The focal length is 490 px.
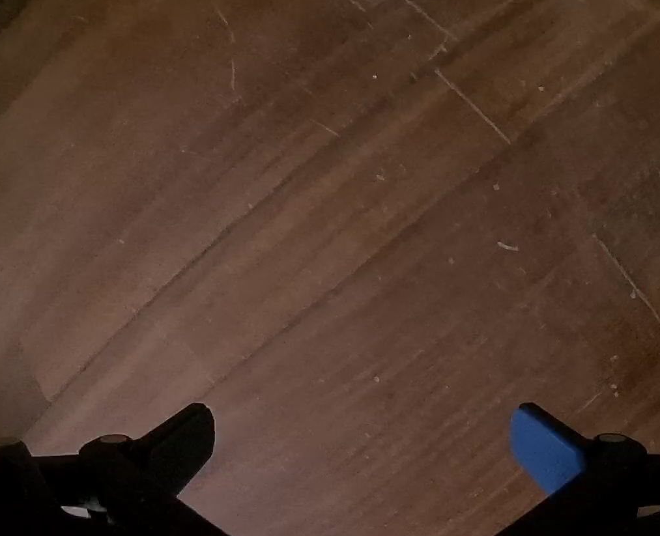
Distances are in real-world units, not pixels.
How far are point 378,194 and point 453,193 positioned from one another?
0.185 feet

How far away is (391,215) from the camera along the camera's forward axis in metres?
0.36

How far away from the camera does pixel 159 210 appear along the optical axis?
396 mm

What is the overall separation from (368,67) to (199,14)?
0.629ft

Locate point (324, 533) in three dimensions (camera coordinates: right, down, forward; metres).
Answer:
(-0.006, 0.194, 0.324)

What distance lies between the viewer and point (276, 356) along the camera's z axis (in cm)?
35.7

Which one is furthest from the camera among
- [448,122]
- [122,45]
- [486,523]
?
[122,45]

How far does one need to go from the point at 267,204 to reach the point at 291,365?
12.4 centimetres

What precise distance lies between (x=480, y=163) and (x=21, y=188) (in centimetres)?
45.1

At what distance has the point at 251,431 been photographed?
1.149 ft

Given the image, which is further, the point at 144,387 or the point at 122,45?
the point at 122,45

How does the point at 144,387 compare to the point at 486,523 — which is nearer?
the point at 486,523

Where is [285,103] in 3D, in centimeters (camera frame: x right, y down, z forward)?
(-3.8, -13.6, 39.2)

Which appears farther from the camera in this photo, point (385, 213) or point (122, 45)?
point (122, 45)

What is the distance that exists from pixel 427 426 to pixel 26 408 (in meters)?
0.36

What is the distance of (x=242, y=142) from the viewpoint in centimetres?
39.3

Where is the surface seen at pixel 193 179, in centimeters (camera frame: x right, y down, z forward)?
(-11.4, -7.4, 39.5)

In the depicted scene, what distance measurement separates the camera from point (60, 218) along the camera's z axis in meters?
0.42

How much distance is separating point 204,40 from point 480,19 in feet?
0.83

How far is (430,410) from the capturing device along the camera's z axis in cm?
33.0

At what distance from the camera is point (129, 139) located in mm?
420

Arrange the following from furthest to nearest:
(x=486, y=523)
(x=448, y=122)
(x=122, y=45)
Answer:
(x=122, y=45) > (x=448, y=122) > (x=486, y=523)

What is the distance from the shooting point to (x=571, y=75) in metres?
0.35
